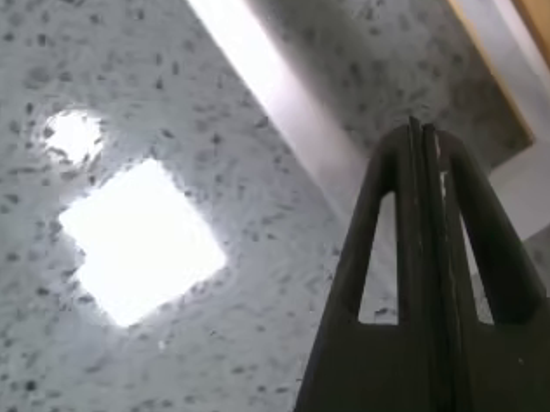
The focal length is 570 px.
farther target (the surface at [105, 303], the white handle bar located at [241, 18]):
the surface at [105, 303]
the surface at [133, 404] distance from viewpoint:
19.7cm
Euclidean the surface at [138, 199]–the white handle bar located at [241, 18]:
7.4cm
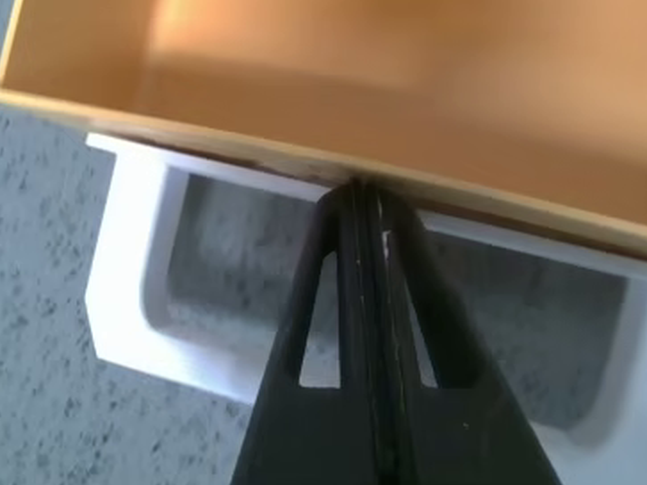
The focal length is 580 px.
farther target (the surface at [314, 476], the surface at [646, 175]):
the surface at [646, 175]
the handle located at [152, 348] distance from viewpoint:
15.2cm
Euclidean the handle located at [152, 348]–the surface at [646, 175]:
13.4cm
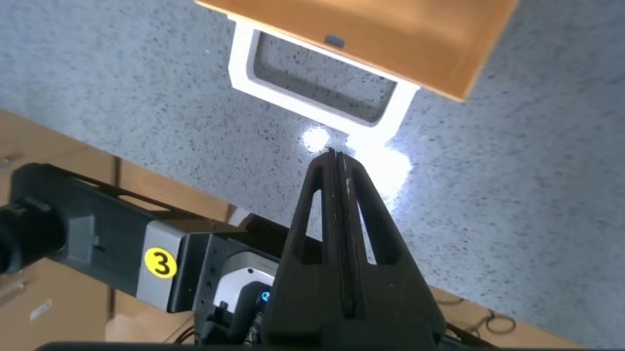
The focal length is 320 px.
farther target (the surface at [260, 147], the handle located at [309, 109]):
the surface at [260, 147]
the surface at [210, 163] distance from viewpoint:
33.8cm
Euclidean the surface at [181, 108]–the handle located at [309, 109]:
14.3cm
